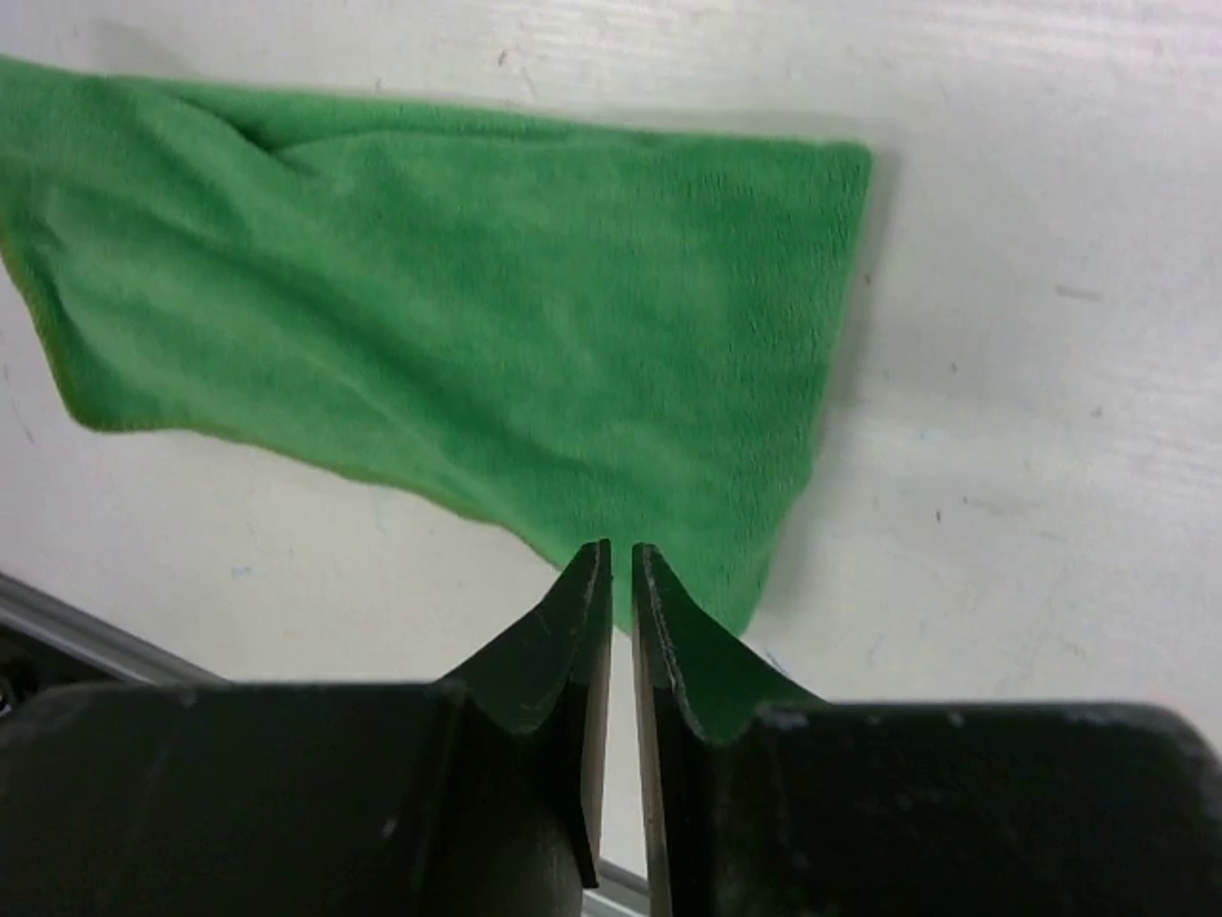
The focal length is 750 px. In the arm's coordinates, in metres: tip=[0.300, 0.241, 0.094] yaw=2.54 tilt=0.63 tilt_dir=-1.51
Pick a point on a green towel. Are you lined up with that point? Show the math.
Green towel: pixel (562, 329)
Where the gripper would land if lowered straight down: (710, 463)
Error right in the picture ≈ -0.046 m
Error up in the picture ≈ 0.030 m
Picture right, in the arm's axes = (cos(yaw), sin(yaw)) = (cos(2.54), sin(2.54)) = (-0.824, 0.566)
Picture up, in the arm's axes = (-sin(yaw), cos(yaw)) = (-0.566, -0.824)
Move = error right × picture right + error up × picture up = -0.046 × (-0.824, 0.566) + 0.030 × (-0.566, -0.824) = (0.021, -0.051) m
New position = tip + move = (0.300, 0.241) + (0.021, -0.051) = (0.321, 0.190) m
Length of the move = √(0.021² + (-0.051)²) = 0.055 m
Lined up (within 0.02 m)? 0.055 ≥ 0.02, so no
